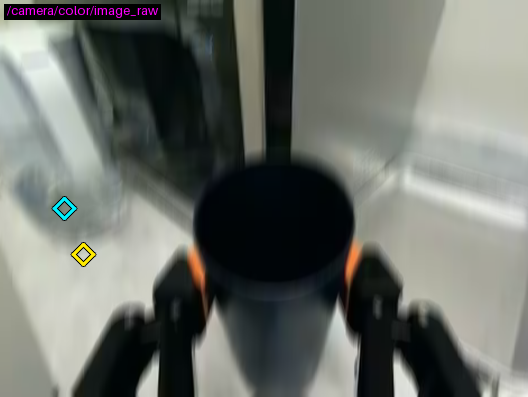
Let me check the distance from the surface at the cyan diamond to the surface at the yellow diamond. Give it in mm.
69 mm
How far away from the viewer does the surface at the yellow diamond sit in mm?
379 mm
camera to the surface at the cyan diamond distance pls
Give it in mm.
356 mm
